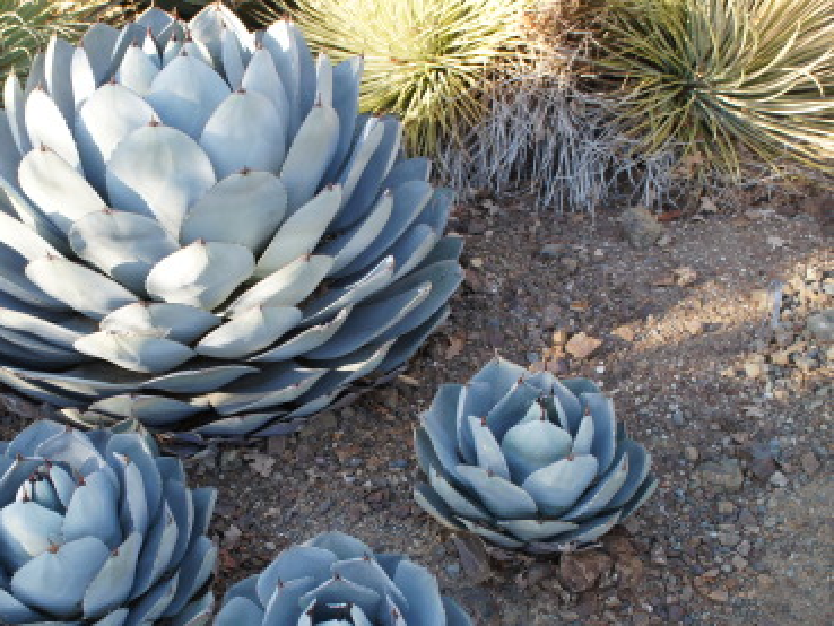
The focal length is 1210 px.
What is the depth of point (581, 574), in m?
2.107
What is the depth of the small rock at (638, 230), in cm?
284.0
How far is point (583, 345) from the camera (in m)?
2.527
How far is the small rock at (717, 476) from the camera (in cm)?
224.6
